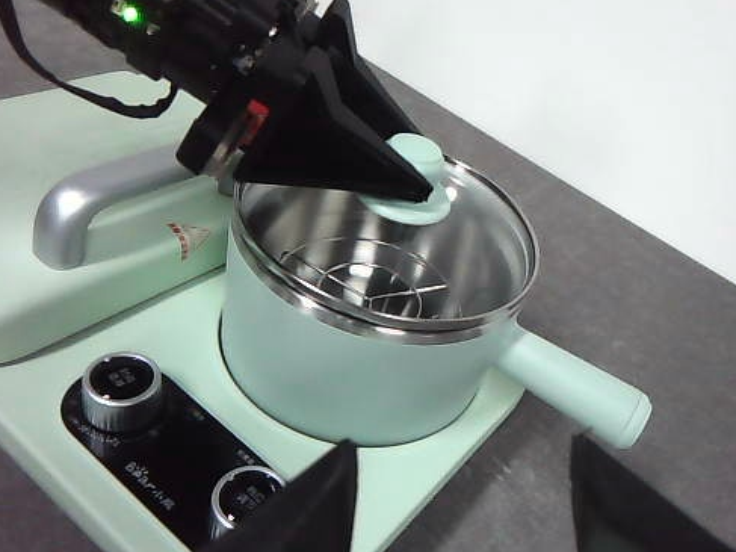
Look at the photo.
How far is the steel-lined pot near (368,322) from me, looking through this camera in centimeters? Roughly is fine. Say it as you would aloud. thirty centimetres
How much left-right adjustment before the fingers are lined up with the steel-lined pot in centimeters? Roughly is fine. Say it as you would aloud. left by four centimetres
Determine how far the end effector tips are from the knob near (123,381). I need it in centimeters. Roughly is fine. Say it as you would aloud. twenty-four centimetres
